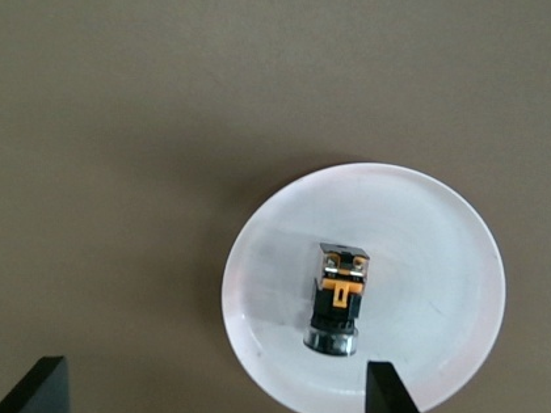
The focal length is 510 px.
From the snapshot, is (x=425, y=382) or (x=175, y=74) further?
(x=425, y=382)

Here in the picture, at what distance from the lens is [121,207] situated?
34.4 centimetres

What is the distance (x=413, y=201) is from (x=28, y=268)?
27.0 cm

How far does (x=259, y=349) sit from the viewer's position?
14.11 inches

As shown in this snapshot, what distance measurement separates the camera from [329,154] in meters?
0.336

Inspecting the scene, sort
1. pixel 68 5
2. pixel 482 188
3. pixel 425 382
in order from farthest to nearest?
pixel 425 382
pixel 482 188
pixel 68 5

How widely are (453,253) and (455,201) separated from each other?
0.132 feet

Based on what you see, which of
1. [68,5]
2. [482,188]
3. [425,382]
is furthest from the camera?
[425,382]

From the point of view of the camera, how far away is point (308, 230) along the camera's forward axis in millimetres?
342

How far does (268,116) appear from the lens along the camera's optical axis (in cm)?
32.9

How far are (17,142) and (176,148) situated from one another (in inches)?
4.25

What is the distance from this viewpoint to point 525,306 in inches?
14.19

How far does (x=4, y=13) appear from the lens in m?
0.313

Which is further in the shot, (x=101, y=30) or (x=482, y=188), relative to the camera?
(x=482, y=188)

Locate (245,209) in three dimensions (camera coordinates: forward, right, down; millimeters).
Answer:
(344, -20, 2)

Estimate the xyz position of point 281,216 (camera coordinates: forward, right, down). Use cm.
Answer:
(33.7, 0.4, 0.7)

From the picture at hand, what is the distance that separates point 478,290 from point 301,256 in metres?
0.120

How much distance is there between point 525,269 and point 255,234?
187mm

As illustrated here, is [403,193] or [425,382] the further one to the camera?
[425,382]

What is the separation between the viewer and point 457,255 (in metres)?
0.342

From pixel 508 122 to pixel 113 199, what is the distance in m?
0.265

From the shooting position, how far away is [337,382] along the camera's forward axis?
368 mm

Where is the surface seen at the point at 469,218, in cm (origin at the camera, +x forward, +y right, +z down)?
(32.6, 12.2, 0.7)
